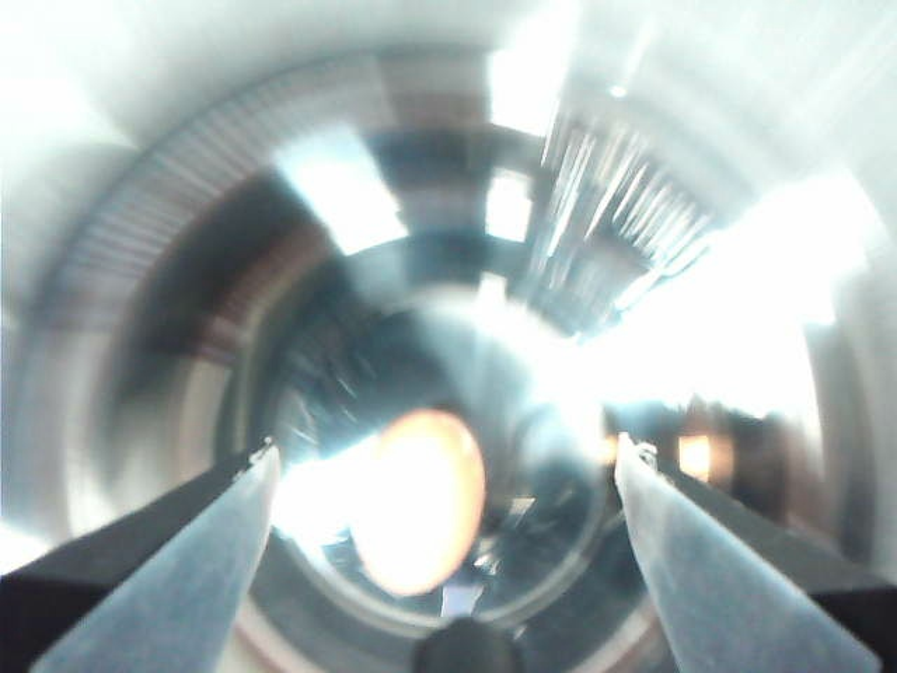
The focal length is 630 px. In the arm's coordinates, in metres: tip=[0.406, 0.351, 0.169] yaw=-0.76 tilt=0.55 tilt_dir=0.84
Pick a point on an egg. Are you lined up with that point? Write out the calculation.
Egg: pixel (419, 497)
Going straight down, the gripper lands at: (462, 453)
Offset right in the picture ≈ -0.017 m
Offset up in the picture ≈ -0.018 m
Picture right, in the arm's axes = (cos(yaw), sin(yaw)) = (cos(-0.76), sin(-0.76)) = (0.725, -0.689)
Picture up, in the arm's axes = (-sin(yaw), cos(yaw)) = (0.689, 0.725)
Move = offset right × picture right + offset up × picture up = -0.017 × (0.725, -0.689) + (-0.018) × (0.689, 0.725) = (-0.025, -0.001) m
New position = tip + move = (0.406, 0.351) + (-0.025, -0.001) = (0.381, 0.350) m
Length of the move = √((-0.025)² + (-0.001)²) = 0.025 m
Lined up (within 0.02 m)? 0.025 ≥ 0.02, so no
